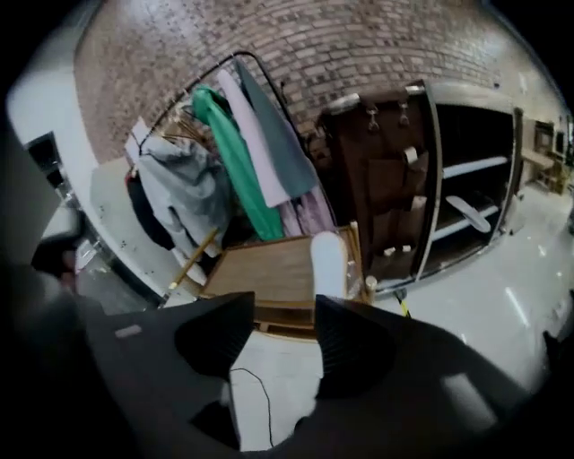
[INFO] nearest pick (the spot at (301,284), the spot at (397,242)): the spot at (301,284)
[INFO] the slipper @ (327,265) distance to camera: 37.5 cm
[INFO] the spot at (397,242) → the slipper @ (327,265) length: 37.1 cm
